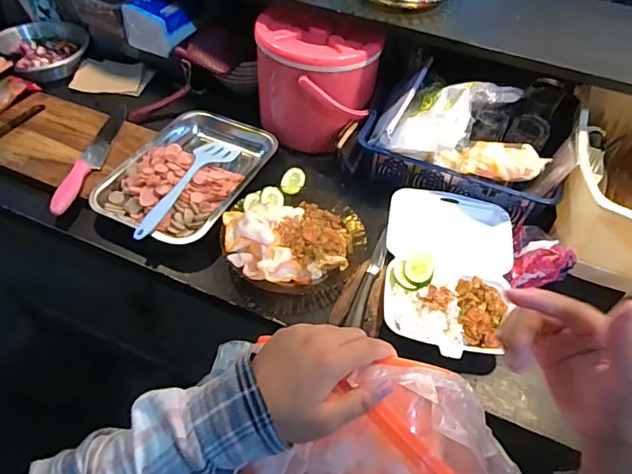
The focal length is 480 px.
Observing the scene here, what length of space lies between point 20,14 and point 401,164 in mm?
982

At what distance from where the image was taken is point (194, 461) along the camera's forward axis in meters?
0.318

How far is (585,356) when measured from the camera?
1.056 ft

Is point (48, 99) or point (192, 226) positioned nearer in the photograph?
point (192, 226)

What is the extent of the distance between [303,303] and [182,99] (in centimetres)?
54.5

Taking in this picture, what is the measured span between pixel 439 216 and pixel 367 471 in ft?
1.550

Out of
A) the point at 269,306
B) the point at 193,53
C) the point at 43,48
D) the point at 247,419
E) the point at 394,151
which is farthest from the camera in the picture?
the point at 43,48

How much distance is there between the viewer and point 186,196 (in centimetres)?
77.3

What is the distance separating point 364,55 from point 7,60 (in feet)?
2.344

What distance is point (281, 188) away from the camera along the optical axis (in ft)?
2.673

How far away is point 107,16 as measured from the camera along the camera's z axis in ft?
3.508

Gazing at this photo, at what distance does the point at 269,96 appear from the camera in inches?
34.53

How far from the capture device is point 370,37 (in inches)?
31.68

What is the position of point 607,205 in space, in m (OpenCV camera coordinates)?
(0.400, -0.043, 0.653)

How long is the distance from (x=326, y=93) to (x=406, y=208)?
0.236m

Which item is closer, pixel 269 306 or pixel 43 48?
pixel 269 306

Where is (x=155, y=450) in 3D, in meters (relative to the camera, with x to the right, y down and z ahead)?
(-0.110, 0.146, 0.326)

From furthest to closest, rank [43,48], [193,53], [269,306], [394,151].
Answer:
[43,48] → [193,53] → [394,151] → [269,306]

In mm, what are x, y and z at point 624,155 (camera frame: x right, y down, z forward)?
(533, -140, 822)

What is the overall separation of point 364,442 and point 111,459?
7.33 inches

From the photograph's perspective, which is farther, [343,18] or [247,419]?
[343,18]

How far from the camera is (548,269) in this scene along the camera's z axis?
27.55 inches

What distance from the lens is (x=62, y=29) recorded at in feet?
3.460
